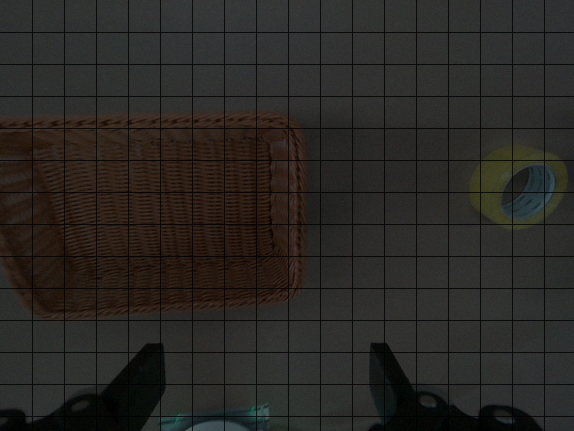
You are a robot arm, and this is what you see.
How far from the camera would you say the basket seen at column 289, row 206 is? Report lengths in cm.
42.3 cm
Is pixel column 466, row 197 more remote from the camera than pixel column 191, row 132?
yes
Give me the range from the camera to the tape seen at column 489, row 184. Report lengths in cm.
45.5 cm
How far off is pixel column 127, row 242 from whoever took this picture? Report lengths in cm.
45.2 cm
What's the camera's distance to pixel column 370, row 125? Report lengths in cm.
42.9 cm
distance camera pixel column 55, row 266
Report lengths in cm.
43.4 cm
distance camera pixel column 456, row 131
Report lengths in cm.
44.8 cm
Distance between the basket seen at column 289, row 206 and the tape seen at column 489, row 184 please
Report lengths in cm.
26.7 cm
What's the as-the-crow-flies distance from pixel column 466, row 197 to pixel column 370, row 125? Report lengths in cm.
18.4 cm
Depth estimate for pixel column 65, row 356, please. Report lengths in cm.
50.8 cm
